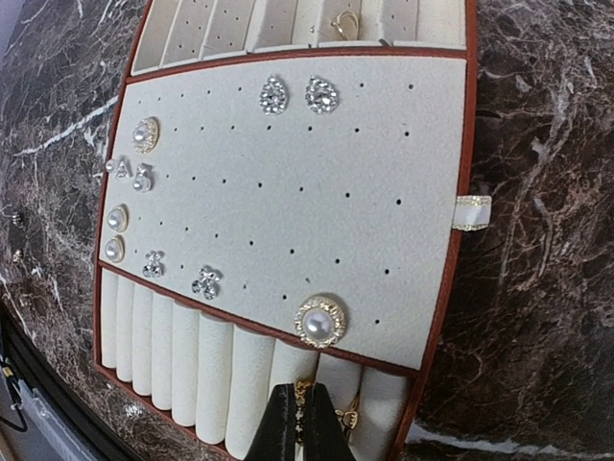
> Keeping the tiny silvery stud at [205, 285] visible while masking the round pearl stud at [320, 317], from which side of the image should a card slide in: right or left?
right
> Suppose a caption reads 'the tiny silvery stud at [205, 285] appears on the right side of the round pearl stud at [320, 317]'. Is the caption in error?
yes
